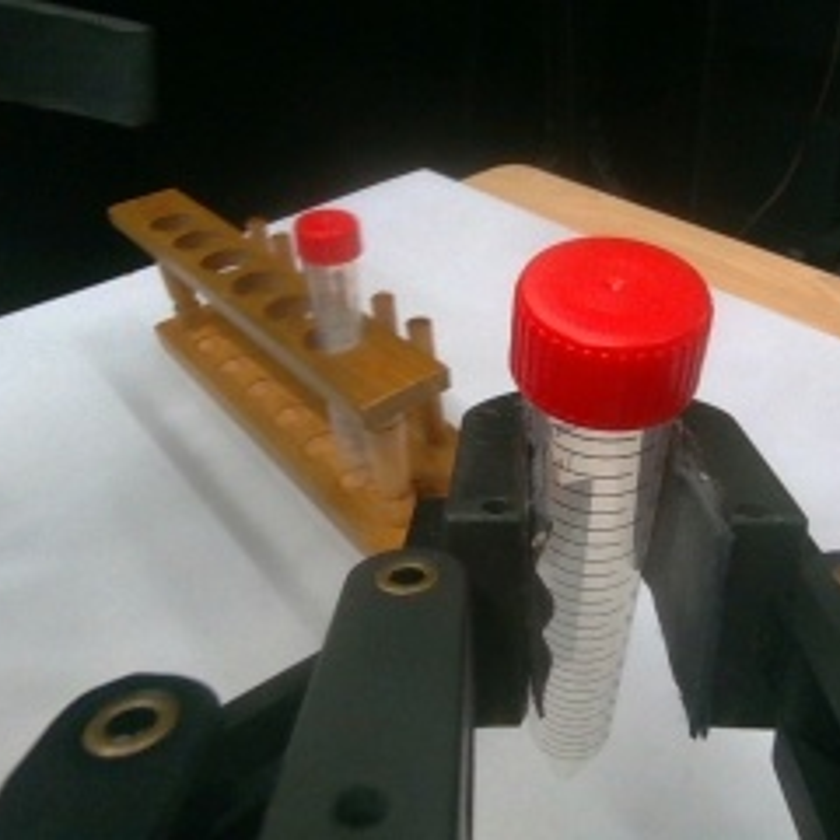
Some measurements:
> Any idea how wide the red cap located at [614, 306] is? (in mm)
Approx. 16 millimeters.
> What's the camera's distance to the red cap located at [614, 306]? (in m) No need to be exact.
Approx. 0.06 meters.
